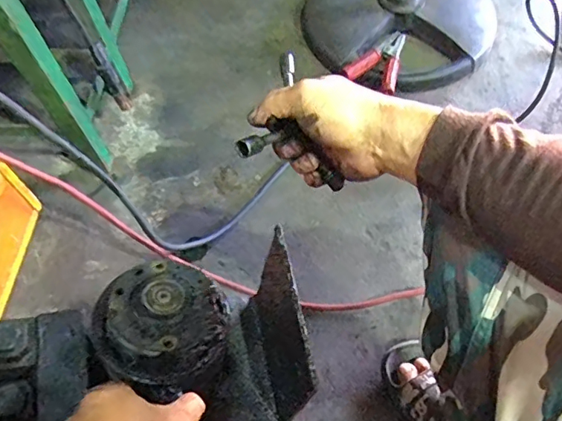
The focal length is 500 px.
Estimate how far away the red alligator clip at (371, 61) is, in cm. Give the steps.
Edges: (402, 33), (382, 92)
Physical size ≈ 12.5 cm
Size in pixels = √((402 - 382)² + (92 - 33)²) = 62 px
Depth = focal length · physical size / size in pixels = 500 · 12.5 / 62 = 100.8 cm
